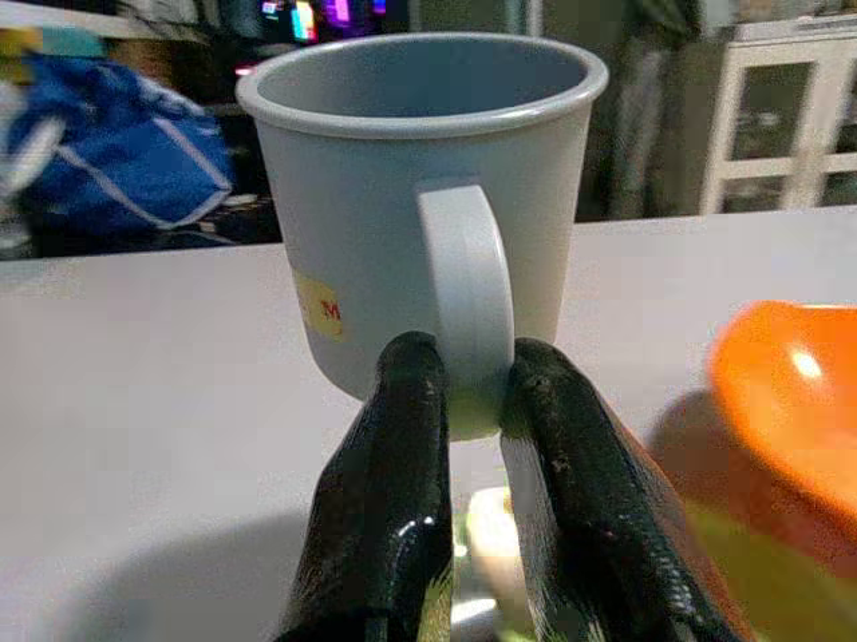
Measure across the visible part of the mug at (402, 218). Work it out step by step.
True size ≈ 7.5 cm
Edge pixels: (272, 191), (567, 252)
Size in the image = √((567 − 272)² + (252 − 191)²) = 301 px
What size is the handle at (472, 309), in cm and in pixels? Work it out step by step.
True size ≈ 4.5 cm
Edge pixels: (455, 183), (490, 432)
Size in the image = √((490 − 455)² + (432 − 183)²) = 251 px
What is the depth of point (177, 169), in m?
0.758
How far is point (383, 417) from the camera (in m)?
0.070
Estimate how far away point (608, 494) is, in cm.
6.0
